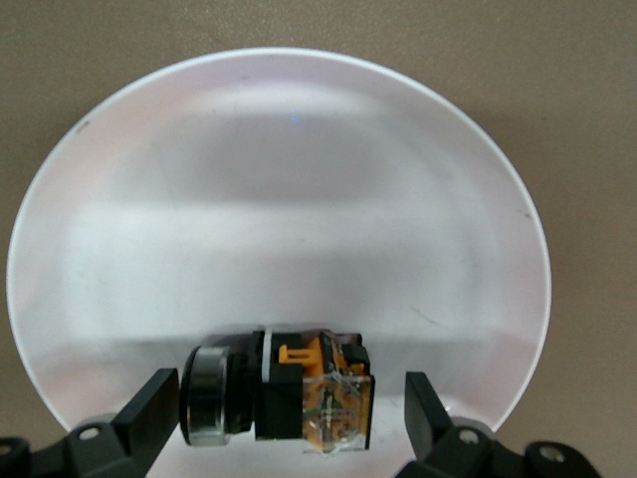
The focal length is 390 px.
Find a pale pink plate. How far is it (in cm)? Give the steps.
Pixel: (280, 199)
Opposite edges: (8, 262), (548, 262)
Span in pixels = 548 − 8 = 540 px
True span ≈ 17.2 cm
Distance = focal length × true span ÷ span in pixels = 390 × 17.2 ÷ 540 = 12.4 cm
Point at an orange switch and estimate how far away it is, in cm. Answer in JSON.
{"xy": [280, 393], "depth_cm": 13.1}
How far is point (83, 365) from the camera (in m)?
0.146
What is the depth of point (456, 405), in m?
0.158
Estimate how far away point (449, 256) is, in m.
0.144
